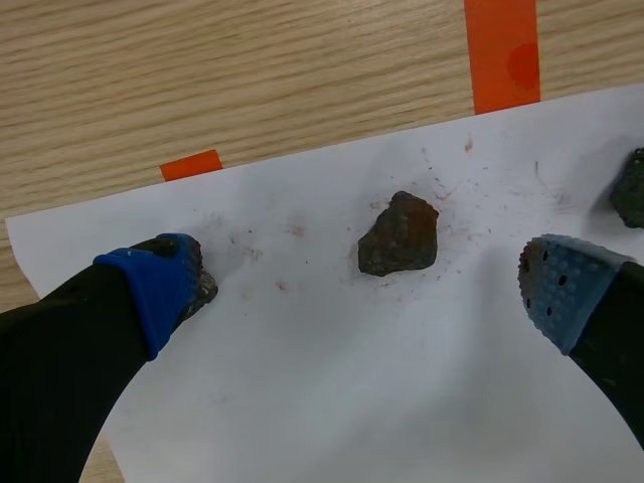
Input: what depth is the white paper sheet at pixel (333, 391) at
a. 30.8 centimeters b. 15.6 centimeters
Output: b
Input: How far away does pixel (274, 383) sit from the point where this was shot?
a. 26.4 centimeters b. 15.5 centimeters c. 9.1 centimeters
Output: b
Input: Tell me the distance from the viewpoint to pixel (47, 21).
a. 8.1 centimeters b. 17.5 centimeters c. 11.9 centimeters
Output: c
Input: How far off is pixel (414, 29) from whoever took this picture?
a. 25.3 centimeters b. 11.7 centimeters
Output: b
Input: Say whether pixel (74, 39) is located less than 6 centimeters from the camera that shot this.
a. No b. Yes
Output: a
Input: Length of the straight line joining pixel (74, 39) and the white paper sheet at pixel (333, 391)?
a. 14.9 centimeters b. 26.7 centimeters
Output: a
